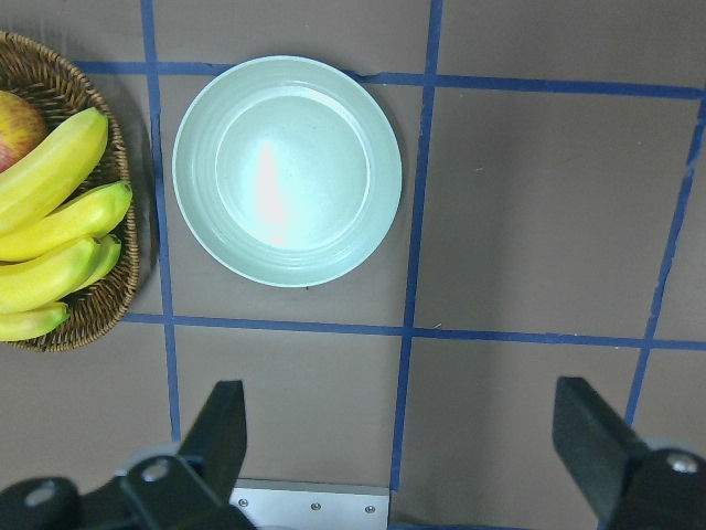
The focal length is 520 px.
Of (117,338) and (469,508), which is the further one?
(469,508)

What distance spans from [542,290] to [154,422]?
1.388 ft

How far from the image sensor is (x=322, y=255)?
474mm

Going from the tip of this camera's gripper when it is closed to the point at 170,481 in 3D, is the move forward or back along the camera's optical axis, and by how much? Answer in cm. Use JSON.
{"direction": "back", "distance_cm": 6.3}

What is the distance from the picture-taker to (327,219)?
18.49 inches

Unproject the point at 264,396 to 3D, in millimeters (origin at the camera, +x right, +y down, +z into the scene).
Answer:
(-102, 139, 538)

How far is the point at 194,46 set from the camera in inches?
17.15

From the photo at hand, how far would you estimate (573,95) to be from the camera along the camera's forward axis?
1.449 feet

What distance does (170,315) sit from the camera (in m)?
0.51

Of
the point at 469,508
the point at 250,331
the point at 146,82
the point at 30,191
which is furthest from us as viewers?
the point at 469,508

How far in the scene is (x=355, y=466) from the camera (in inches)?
22.17

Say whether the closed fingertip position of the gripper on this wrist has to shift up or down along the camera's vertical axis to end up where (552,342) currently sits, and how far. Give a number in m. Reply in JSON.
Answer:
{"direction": "down", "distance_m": 0.040}

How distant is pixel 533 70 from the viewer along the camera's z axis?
43.6 cm

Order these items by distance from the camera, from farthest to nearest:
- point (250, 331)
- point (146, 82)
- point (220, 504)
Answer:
1. point (250, 331)
2. point (146, 82)
3. point (220, 504)

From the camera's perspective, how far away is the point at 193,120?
0.43 metres

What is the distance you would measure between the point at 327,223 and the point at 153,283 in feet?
0.60

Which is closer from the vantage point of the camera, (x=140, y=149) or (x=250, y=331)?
(x=140, y=149)

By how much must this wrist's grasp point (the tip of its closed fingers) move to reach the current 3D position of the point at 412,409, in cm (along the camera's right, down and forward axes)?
(4.1, 11.3, 38.1)

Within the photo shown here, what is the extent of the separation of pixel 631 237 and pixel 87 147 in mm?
475

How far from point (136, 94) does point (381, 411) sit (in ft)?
1.26

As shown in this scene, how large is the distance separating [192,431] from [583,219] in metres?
0.44

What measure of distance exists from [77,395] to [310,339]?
257 mm

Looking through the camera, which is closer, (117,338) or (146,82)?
(146,82)

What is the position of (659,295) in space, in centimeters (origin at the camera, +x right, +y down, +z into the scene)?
(28.6, 3.1, 49.6)

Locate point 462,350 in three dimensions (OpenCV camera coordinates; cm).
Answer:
(10.1, 8.7, 51.8)

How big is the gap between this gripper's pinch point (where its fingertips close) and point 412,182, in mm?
329

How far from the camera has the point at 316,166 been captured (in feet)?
1.50
